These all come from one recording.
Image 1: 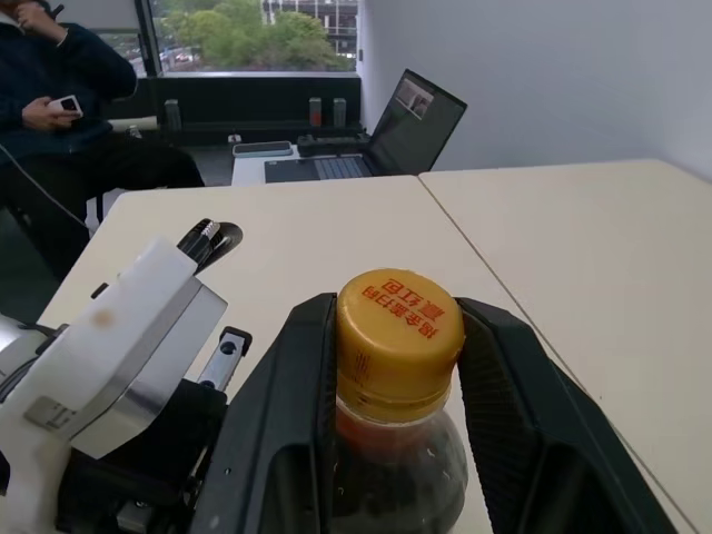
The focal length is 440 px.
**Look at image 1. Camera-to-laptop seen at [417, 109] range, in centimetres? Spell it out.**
eighty-eight centimetres

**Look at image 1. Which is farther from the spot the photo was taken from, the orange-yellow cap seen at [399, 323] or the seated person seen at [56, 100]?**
the seated person

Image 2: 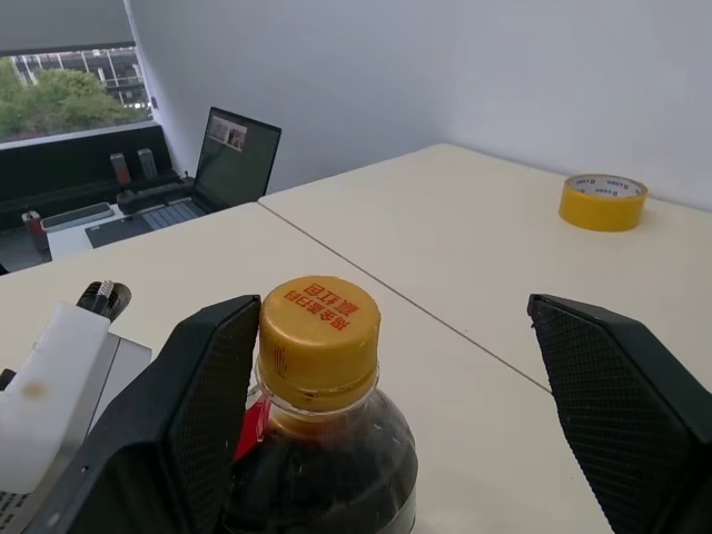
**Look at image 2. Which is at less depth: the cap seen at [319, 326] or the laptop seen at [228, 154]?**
the cap

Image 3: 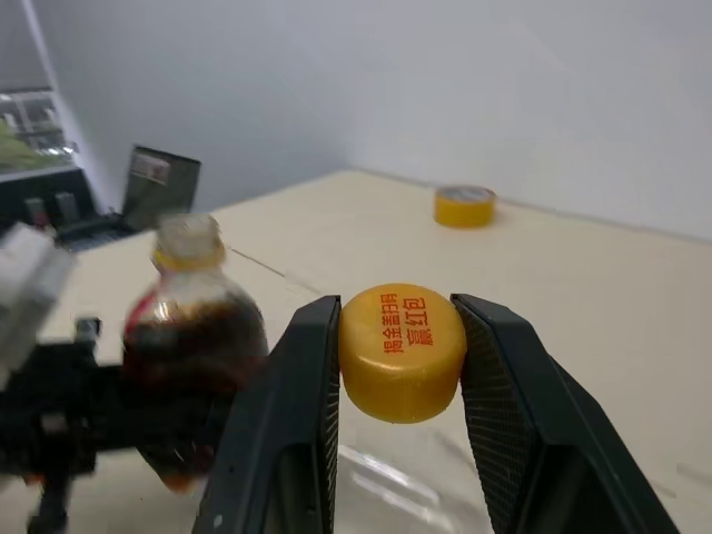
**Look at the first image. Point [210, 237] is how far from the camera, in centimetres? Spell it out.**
thirteen centimetres

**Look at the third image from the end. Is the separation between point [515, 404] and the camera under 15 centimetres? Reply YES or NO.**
YES

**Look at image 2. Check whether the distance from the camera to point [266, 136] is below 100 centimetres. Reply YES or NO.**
YES

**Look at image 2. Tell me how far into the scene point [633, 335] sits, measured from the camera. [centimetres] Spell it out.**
seven centimetres

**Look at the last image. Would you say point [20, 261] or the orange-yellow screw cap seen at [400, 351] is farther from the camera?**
point [20, 261]

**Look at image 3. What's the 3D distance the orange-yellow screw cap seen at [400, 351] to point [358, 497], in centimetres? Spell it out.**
twenty-one centimetres

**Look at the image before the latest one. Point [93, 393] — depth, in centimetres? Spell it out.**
ten centimetres

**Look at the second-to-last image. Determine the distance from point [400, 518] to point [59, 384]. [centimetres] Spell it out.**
nine centimetres

